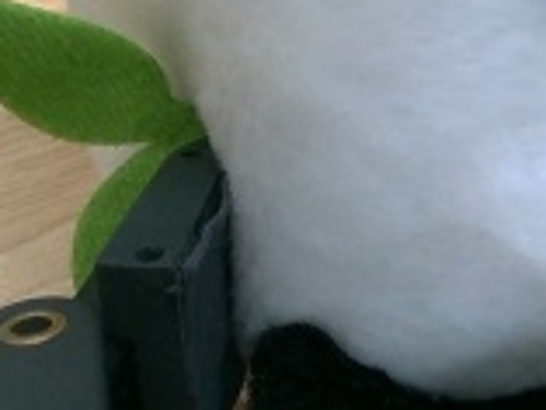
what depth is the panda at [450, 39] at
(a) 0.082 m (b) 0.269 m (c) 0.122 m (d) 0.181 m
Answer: a
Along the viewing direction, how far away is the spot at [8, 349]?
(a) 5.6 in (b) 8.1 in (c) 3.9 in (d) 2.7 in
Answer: d
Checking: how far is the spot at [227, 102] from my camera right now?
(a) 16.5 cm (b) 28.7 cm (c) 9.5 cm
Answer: c
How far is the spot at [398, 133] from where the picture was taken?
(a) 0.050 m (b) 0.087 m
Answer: b
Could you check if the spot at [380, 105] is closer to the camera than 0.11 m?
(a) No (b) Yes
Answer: b
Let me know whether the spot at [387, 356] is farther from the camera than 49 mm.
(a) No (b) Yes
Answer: b
